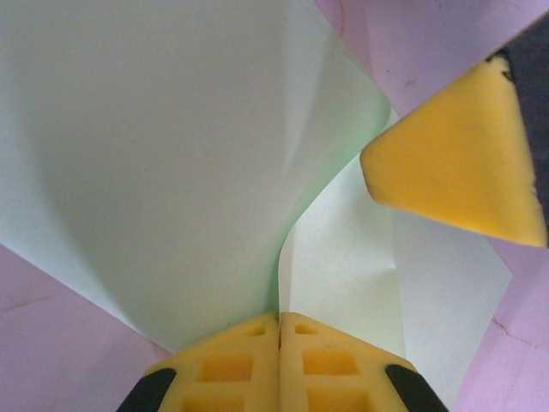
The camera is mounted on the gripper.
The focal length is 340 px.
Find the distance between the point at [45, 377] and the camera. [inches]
That's 2.8 in.
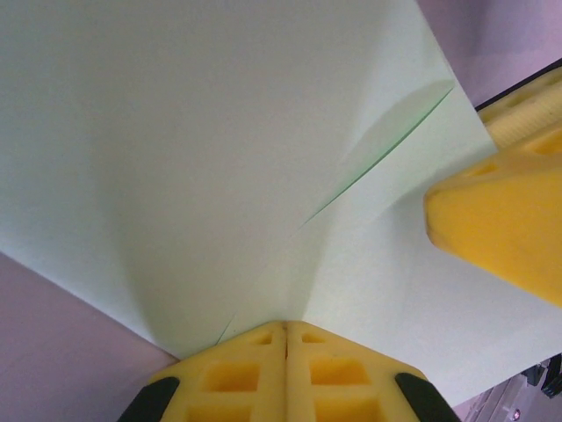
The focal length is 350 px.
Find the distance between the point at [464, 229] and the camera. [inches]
That's 3.1 in.
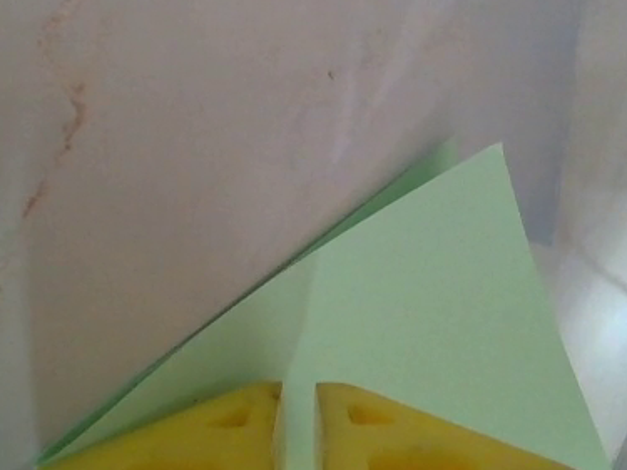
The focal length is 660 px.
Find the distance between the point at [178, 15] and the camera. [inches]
That's 2.7 in.
